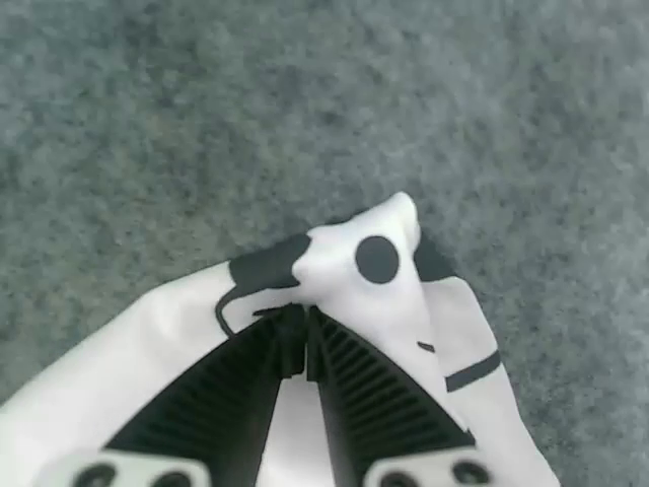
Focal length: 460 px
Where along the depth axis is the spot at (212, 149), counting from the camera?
approximately 11.2cm
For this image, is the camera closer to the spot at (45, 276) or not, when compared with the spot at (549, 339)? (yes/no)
yes
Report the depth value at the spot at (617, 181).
approximately 12.8cm
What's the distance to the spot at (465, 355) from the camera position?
approximately 12.0cm
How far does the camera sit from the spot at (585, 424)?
approximately 13.8cm
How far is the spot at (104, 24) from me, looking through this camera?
approximately 10.3cm
